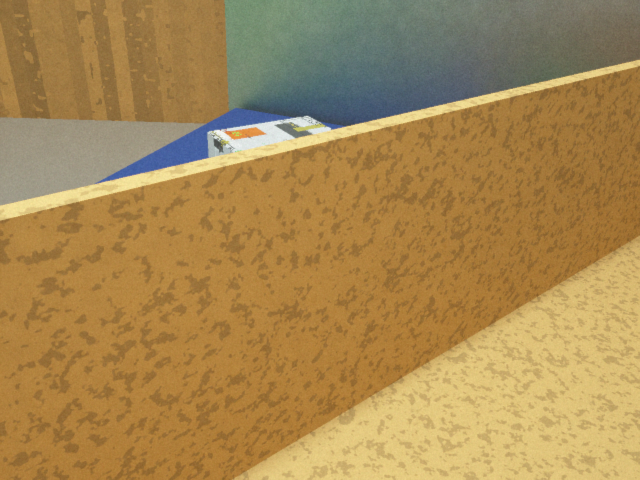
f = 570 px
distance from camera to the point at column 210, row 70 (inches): 122.6
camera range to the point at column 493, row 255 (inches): 9.9
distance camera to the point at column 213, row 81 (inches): 123.8
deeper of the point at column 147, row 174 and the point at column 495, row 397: point at column 495, row 397
